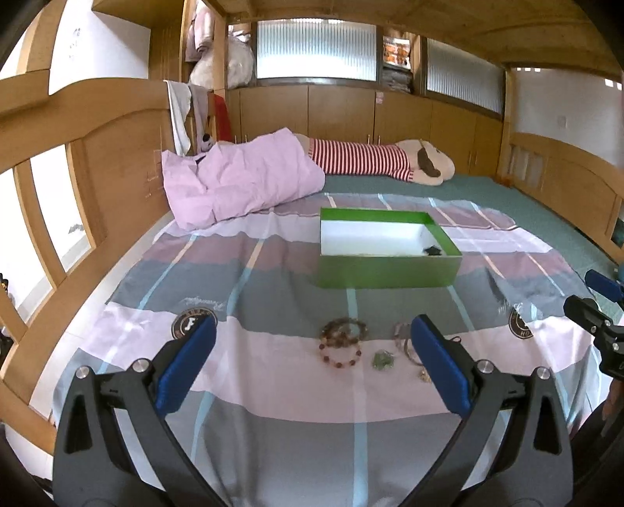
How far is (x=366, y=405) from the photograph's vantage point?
0.779 feet

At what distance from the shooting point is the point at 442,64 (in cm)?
102.1

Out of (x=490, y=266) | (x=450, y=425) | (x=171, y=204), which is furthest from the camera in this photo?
(x=171, y=204)

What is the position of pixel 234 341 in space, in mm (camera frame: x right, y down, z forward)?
(-109, 131, 304)

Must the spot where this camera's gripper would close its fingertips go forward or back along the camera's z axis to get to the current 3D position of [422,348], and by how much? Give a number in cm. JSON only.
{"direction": "back", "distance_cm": 3.5}

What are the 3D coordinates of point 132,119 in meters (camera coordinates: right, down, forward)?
(-0.457, -0.328, 0.415)

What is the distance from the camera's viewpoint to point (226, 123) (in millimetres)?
1095

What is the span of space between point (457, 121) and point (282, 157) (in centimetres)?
123.4

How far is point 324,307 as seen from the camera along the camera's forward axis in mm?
386

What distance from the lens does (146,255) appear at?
499mm

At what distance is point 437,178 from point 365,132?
19.79 inches

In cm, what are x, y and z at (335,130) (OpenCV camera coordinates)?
(13.2, -66.2, 123.7)

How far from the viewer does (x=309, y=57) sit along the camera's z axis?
1057 millimetres

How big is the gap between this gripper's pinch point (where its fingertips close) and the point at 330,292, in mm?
292

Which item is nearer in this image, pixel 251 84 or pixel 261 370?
pixel 261 370

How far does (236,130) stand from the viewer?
47.22 inches

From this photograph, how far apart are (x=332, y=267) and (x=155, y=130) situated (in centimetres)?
64.2

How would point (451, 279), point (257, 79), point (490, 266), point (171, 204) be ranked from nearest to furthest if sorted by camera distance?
point (451, 279)
point (490, 266)
point (171, 204)
point (257, 79)

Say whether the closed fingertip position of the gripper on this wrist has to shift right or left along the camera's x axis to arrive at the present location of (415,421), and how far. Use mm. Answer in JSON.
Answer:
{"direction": "right", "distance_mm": 123}

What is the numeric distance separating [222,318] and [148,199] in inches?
17.62

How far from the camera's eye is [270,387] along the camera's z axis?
260mm

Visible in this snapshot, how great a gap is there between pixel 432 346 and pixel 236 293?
13.85 inches

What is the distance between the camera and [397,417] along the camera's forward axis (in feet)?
0.715

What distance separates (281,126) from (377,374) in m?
1.284

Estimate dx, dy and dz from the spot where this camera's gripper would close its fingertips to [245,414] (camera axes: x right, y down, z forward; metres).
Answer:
(-0.076, 0.156, 0.088)

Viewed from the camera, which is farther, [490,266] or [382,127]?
[382,127]
